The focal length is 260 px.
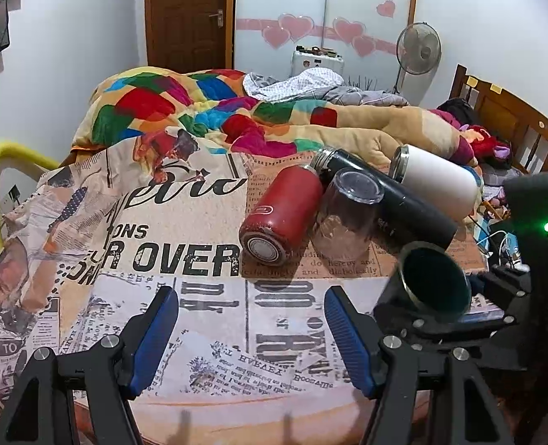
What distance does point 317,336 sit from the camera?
0.22 meters

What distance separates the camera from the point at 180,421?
0.15 metres

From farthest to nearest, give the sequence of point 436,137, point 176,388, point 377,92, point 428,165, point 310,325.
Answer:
point 377,92 → point 436,137 → point 428,165 → point 310,325 → point 176,388

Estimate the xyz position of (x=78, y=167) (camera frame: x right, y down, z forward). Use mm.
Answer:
(-522, -151, 532)

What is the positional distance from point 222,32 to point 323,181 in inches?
102.04

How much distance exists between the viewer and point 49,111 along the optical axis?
940 millimetres

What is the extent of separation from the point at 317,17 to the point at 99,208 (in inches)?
82.55

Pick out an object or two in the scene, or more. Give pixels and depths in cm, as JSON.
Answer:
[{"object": "tablecloth", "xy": [176, 248], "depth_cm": 27.6}]

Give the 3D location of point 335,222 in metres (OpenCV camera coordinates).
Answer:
(0.063, 0.000, 0.257)

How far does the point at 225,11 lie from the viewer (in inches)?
58.34

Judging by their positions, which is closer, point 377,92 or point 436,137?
point 436,137

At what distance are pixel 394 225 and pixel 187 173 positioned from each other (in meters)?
0.36

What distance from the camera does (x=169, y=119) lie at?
609 mm

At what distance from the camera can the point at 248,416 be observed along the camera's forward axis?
162mm

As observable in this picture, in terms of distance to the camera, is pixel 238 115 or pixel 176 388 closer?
pixel 176 388

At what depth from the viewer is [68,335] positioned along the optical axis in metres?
0.21

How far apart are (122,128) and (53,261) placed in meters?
0.39

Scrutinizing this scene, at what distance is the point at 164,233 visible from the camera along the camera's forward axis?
0.29 m
